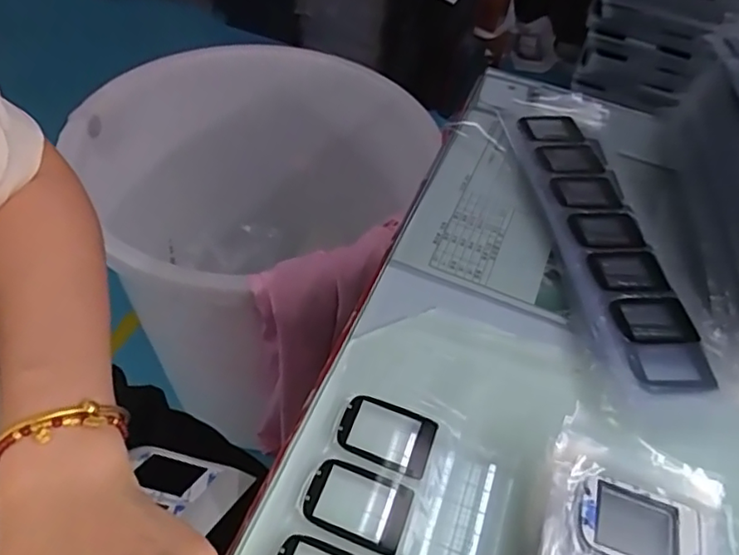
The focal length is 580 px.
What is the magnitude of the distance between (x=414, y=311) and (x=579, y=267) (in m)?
0.13

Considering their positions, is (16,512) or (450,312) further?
(450,312)

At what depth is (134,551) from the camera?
222 mm

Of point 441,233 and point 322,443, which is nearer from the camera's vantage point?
point 322,443

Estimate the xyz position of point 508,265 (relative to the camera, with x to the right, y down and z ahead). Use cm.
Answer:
(10.1, -0.9, 42.0)

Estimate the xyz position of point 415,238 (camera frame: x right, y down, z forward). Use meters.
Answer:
(0.034, -0.029, 0.427)

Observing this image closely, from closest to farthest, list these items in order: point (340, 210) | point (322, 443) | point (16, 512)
point (16, 512), point (322, 443), point (340, 210)

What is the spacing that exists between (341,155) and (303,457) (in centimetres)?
76.0

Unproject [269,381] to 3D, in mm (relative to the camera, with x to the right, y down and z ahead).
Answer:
(-128, 134, 742)

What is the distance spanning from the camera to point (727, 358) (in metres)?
0.36

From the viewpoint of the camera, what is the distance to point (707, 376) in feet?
1.18

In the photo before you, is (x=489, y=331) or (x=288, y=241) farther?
(x=288, y=241)

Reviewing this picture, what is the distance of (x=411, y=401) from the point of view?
1.095 feet

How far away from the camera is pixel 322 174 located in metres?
1.05

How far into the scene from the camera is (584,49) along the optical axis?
2228 mm

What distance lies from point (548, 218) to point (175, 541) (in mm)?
335

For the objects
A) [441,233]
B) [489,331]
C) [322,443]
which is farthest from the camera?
[441,233]

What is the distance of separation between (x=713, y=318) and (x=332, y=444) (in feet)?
0.88

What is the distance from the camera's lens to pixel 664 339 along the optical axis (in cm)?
37.0

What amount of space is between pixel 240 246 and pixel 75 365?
89.8cm

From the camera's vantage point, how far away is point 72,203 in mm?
360

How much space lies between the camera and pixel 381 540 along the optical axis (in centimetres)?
28.5

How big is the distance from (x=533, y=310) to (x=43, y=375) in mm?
294
